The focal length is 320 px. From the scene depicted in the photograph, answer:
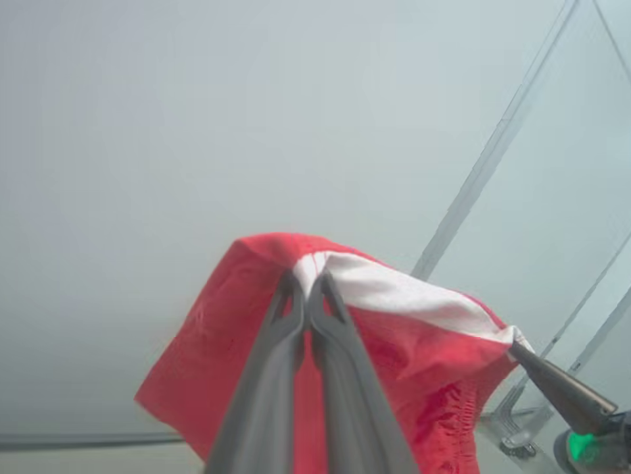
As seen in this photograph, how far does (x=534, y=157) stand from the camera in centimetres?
71.8

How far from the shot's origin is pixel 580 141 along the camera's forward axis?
77.0 centimetres

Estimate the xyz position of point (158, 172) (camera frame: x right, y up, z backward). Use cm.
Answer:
(-18.6, 7.6, -37.9)

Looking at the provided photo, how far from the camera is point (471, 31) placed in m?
0.501

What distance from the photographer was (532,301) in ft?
3.363

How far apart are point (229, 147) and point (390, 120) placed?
25.7cm

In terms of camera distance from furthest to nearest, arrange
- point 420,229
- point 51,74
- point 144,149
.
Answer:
point 420,229
point 144,149
point 51,74

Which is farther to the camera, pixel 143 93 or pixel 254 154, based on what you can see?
pixel 254 154

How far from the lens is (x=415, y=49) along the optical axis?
47.3 centimetres

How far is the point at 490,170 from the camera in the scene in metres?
0.669

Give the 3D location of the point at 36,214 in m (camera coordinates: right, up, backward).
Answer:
(-0.301, 0.024, -0.337)

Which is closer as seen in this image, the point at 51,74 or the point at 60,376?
the point at 51,74

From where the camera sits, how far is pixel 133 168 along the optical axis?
14.30 inches

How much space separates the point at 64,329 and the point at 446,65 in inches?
26.22

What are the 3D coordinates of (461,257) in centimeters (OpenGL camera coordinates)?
(33.4, -4.8, -75.6)

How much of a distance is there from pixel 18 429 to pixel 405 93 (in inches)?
29.36

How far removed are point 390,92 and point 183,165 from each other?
0.318 meters

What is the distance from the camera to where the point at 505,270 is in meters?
0.869

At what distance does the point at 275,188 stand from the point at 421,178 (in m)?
0.285

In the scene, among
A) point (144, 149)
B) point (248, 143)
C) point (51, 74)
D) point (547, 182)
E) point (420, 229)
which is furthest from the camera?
point (547, 182)

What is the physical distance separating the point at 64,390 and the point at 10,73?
40.5cm

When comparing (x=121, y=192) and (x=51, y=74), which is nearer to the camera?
(x=51, y=74)

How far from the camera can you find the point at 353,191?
53.5 centimetres
